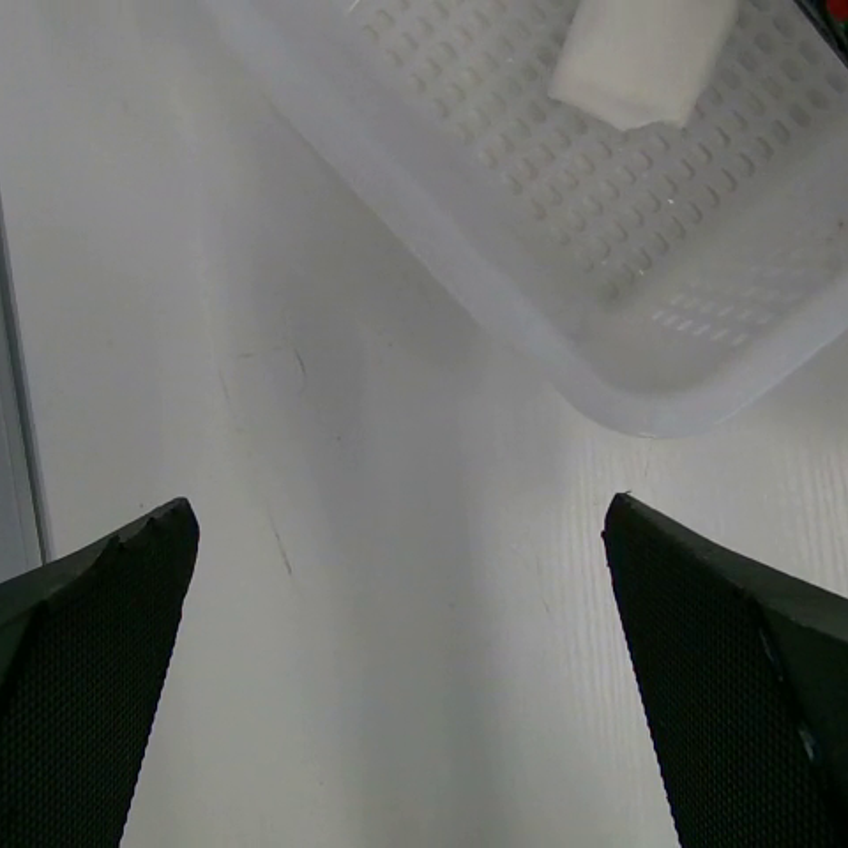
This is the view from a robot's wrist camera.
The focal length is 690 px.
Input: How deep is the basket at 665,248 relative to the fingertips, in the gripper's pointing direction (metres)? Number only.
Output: 0.164
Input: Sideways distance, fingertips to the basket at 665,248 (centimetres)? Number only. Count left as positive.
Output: -11.8
